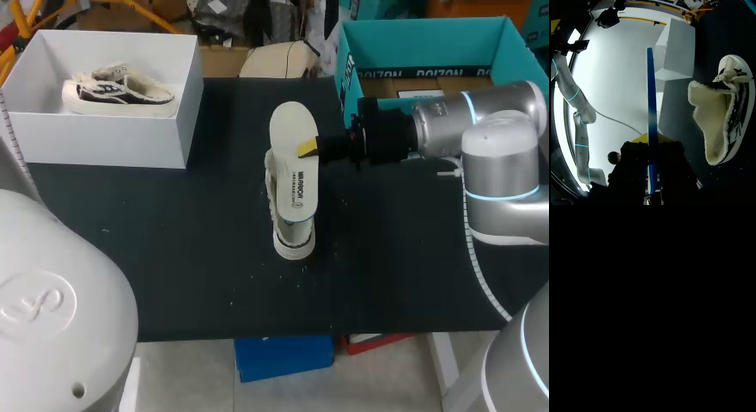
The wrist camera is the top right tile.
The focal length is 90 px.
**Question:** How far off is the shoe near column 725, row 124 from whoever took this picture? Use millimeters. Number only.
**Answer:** 98

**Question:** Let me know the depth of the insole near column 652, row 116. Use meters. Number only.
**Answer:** 0.089

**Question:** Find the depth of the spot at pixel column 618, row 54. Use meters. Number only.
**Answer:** 1.407

